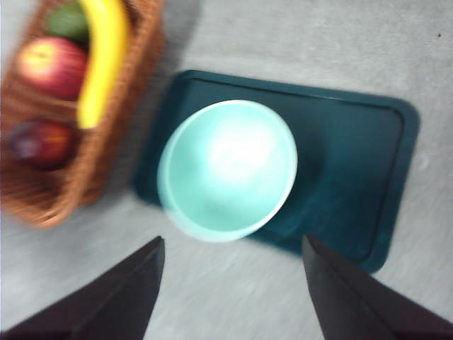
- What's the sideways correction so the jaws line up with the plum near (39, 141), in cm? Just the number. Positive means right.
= -20.9
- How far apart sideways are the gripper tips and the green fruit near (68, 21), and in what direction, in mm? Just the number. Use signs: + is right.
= -195
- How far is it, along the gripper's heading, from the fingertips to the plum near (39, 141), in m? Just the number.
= 0.230
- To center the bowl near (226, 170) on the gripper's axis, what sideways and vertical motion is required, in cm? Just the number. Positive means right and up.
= [-0.6, -4.9]
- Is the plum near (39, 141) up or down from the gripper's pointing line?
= down
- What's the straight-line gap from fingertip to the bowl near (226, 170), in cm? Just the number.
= 21.1
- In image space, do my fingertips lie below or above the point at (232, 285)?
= Above
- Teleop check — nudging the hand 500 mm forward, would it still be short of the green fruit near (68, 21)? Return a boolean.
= False
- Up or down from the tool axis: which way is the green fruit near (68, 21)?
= up
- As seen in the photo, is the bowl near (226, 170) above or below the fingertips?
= Above
